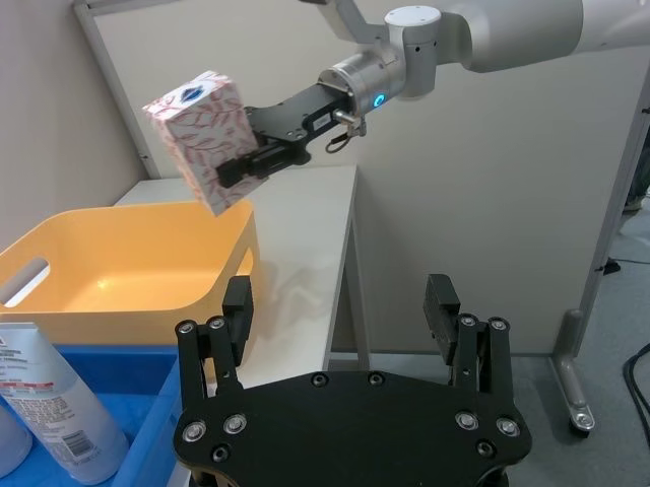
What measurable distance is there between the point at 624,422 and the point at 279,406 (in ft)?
4.331

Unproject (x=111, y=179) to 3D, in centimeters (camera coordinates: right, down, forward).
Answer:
(-43.9, -13.4, 81.6)

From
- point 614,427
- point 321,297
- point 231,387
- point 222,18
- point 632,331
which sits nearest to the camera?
point 231,387

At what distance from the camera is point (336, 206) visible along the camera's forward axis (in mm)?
737

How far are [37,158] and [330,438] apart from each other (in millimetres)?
734

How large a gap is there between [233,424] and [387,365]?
3.888 ft

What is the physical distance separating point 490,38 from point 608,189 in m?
0.621

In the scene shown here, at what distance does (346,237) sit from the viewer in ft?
2.171

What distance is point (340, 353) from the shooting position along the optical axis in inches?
47.78

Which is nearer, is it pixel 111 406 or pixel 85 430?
pixel 85 430

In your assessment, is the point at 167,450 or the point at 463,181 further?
the point at 463,181

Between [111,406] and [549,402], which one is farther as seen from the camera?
[549,402]

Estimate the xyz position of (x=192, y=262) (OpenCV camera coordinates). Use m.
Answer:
(-0.170, 0.023, 0.513)

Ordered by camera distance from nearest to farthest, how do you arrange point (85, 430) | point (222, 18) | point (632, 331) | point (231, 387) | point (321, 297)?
point (231, 387), point (85, 430), point (321, 297), point (222, 18), point (632, 331)

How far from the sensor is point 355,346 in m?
1.166

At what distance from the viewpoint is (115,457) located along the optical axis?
1.176ft

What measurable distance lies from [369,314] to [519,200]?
47.8 cm

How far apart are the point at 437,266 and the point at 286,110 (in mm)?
707

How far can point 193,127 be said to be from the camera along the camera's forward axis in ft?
0.960

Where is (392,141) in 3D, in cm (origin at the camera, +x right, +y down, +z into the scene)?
(13.8, -20.7, 80.5)

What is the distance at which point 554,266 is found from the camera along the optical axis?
3.094 ft

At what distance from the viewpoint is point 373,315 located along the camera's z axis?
1.097 metres

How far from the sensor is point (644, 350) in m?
1.241
